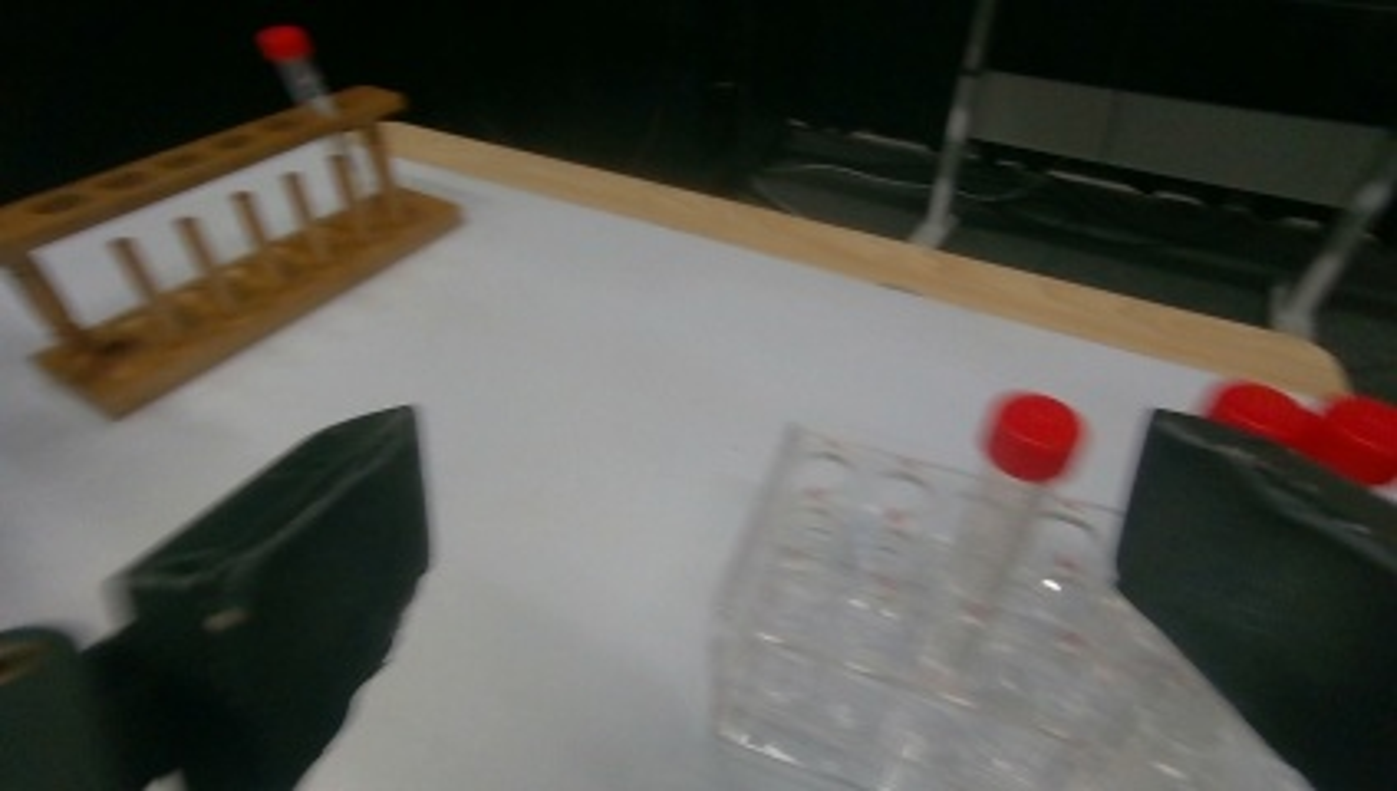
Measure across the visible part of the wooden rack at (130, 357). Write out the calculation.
True size ≈ 10.9 cm
Edge pixels: (191, 143), (268, 336)
Apparent size = √((268 − 191)² + (336 − 143)²) = 208 px
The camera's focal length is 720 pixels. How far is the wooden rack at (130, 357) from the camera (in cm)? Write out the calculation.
Distance = focal length × true size / apparent size = 720 × 10.9 / 208 = 37.7 cm
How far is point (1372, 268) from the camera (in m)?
1.65
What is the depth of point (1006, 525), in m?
0.17
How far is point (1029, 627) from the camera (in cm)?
18.8
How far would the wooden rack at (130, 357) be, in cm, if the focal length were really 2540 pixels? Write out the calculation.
Distance = focal length × true size / apparent size = 2540 × 10.9 / 208 = 133.1 cm
